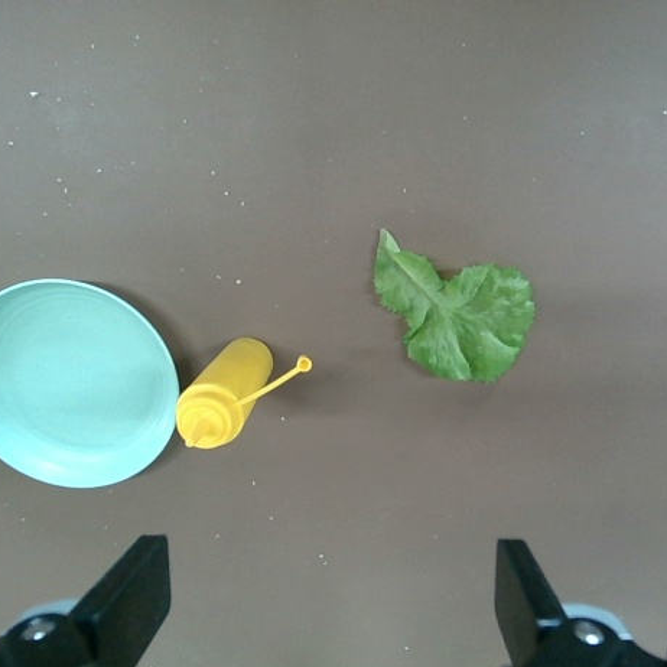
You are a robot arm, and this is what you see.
<question>Is the yellow squeeze bottle at (215, 404) the wrong answer to 'which is more to the right in this image, the yellow squeeze bottle at (215, 404) or the leaf at (468, 321)?'</question>
<answer>yes</answer>
<question>Sliding the leaf at (468, 321) straight sideways in the image until it meets the yellow squeeze bottle at (215, 404), which direction would it travel: right or left?</question>
<answer>left</answer>
